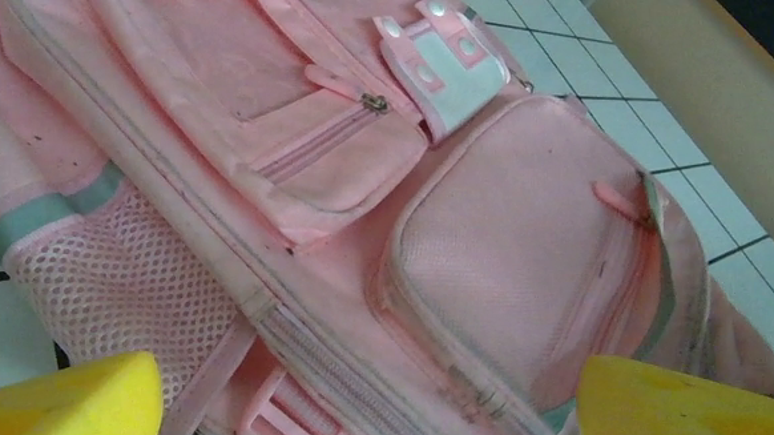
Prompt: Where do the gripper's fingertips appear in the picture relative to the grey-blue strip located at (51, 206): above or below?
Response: Below.

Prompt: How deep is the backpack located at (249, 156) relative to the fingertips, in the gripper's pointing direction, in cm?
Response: 12 cm.

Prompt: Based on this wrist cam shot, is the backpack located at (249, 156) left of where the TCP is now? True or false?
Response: True.

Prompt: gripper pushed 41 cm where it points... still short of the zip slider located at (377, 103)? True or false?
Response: False.

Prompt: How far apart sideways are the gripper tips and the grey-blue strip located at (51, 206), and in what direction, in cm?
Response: 10 cm left.

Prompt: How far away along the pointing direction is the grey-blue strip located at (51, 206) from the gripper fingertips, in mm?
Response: 81 mm.

